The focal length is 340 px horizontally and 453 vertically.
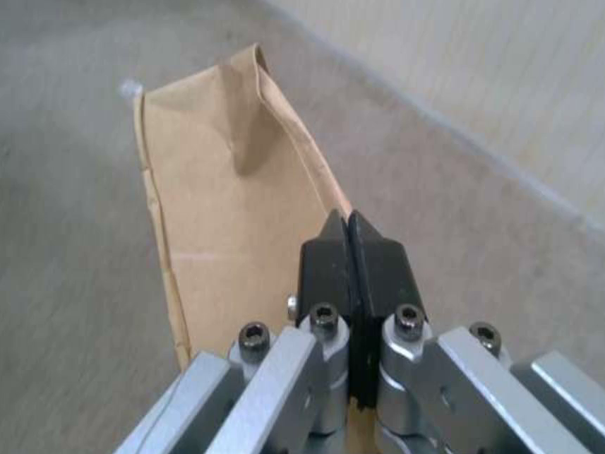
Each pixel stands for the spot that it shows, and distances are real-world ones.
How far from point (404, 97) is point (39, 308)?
618 mm

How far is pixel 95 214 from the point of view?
1.069 ft

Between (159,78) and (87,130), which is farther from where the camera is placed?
(159,78)

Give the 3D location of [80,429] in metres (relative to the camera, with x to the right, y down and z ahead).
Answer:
(-0.141, 0.097, 0.222)

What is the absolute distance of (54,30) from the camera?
49.8 cm

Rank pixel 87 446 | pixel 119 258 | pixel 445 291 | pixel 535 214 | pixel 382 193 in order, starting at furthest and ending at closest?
pixel 535 214
pixel 382 193
pixel 445 291
pixel 119 258
pixel 87 446

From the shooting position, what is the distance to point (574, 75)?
19.74 inches

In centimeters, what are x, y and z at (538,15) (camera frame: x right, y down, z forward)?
(35.7, -24.0, 50.3)

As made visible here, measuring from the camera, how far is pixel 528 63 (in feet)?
1.745

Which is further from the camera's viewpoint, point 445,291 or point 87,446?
point 445,291

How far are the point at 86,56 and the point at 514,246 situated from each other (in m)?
0.626

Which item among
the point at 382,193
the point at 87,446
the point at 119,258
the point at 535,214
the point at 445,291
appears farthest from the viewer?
the point at 535,214

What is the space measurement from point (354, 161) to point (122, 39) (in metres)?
0.381

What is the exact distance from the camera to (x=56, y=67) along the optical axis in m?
0.446

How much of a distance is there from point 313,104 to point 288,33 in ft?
0.737

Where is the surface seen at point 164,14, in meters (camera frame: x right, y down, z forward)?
(-0.249, -0.287, 0.628)

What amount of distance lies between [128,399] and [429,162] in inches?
19.05

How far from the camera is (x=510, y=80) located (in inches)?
21.82

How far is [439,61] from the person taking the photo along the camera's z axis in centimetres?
61.0

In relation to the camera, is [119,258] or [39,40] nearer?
[119,258]

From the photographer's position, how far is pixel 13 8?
1.654ft

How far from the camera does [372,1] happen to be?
0.643 metres

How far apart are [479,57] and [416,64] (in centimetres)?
11.1
